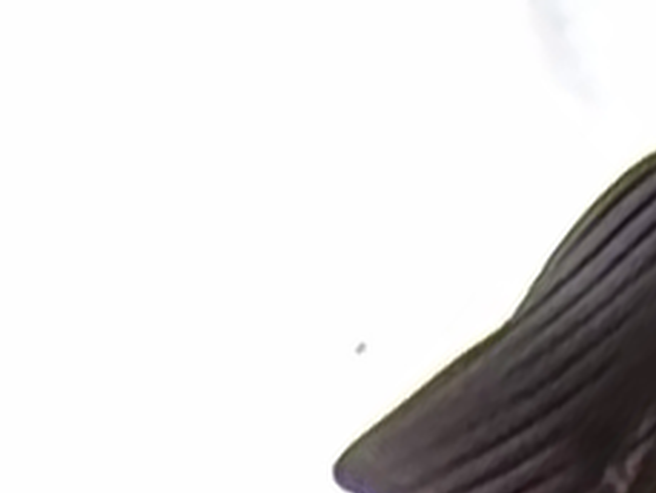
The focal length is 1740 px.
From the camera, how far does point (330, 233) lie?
51.4 centimetres

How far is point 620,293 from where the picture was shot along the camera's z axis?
1.290ft

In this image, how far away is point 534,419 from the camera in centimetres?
37.6

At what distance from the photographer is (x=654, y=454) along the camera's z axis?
1.240 ft

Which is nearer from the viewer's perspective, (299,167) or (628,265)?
(628,265)

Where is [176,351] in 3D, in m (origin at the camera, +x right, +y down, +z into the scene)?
(-0.047, 0.032, 0.542)

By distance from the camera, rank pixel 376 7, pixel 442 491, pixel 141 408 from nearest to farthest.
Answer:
pixel 442 491
pixel 376 7
pixel 141 408

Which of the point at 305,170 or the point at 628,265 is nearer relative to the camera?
the point at 628,265

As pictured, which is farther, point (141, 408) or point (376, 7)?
point (141, 408)

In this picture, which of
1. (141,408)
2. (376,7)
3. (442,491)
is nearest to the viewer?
(442,491)

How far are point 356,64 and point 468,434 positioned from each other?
0.151 m

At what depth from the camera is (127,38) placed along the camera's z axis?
0.517m

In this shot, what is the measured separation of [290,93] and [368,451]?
15.6 centimetres

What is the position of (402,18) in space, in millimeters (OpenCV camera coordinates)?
(21, -63, 486)

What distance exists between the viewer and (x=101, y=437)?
53.2 cm

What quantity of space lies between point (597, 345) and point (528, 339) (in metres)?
0.016

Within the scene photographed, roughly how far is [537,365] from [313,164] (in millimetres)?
143

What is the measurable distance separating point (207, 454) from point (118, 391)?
3.4 cm

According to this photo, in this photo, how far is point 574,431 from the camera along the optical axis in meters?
0.376

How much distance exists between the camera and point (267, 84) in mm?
501

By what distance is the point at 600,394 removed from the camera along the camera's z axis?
380 mm

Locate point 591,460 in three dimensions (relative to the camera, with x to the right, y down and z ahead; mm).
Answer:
(57, 46, 374)
